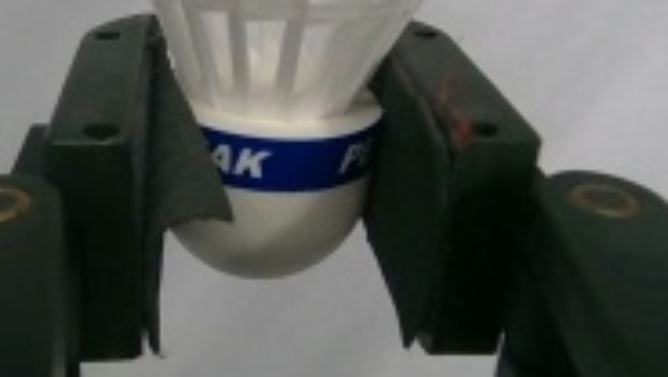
please estimate depth for the spot at <495, 9>
A. 0.182 metres
B. 0.376 metres
C. 0.777 metres
D. 1.607 metres
A
Estimate depth: the spot at <531, 342>.
A. 0.055 metres
B. 0.136 metres
C. 0.215 metres
D. 0.086 metres
D
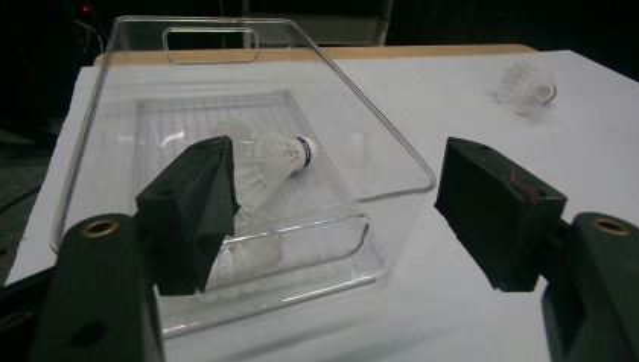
please estimate depth for the spot at <66, 154>
A. 0.262 metres
B. 0.502 metres
C. 0.964 metres
A
Estimate depth: the spot at <524, 166>.
A. 0.071 metres
B. 0.118 metres
C. 0.194 metres
D. 0.321 metres
D
